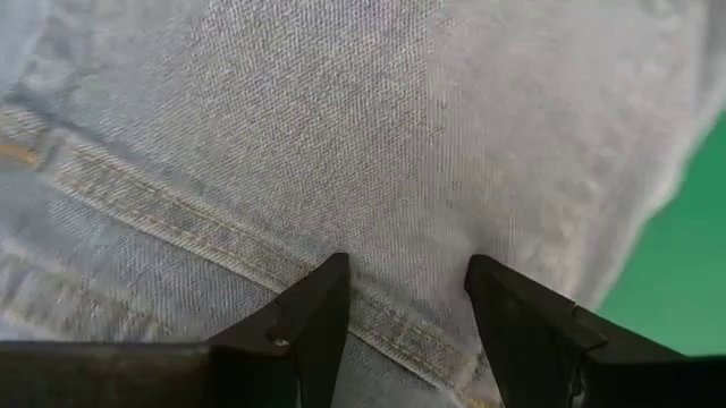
Q: How far is the surface at (643, 86) from where the picture was taken? Use centimetres. Return JSON.
A: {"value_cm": 11.4}
Q: What is the distance between the camera and the surface at (348, 53)? Use centimetres. Return JSON.
A: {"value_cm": 10.6}
Q: What's the range from the camera to the surface at (114, 128)? Use centimetres. Return JSON.
A: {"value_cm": 10.2}
Q: How far away from the viewer does the surface at (372, 292) sit? Use centimetres. Return JSON.
A: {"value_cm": 10.8}
Q: How far into the scene is the surface at (498, 133), counting from the camera? Use centimetres. Return JSON.
A: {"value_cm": 11.0}
